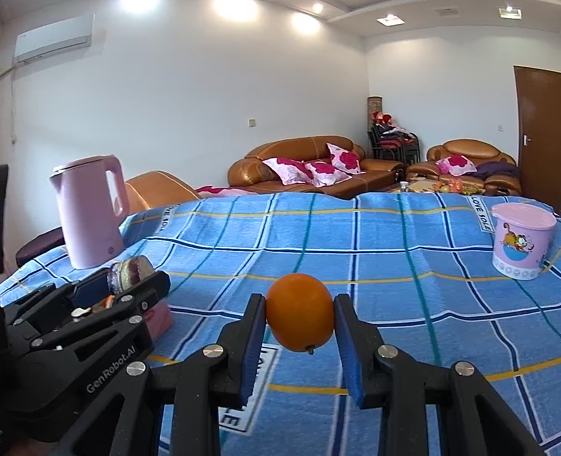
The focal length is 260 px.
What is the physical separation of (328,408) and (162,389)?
142 mm

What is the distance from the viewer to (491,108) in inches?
102.24

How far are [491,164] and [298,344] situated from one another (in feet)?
11.760

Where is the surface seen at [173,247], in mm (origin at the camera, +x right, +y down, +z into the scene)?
(-195, 34, 446)

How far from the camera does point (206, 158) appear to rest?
8.259 ft

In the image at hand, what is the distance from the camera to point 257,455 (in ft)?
0.404

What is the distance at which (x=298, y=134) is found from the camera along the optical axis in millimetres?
3216

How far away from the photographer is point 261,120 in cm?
283.6

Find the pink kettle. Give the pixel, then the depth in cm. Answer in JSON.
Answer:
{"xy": [88, 211], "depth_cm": 41.4}

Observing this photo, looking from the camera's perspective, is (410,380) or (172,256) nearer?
(410,380)

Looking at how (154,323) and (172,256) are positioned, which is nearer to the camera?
(154,323)

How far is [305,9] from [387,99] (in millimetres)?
2067

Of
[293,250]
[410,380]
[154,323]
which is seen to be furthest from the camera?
[293,250]

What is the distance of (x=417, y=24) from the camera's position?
2.808 metres

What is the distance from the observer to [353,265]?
34.4 centimetres

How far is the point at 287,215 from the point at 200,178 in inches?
89.11

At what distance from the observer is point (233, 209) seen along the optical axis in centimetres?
49.8

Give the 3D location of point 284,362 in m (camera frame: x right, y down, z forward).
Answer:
(0.002, 0.116, 0.206)
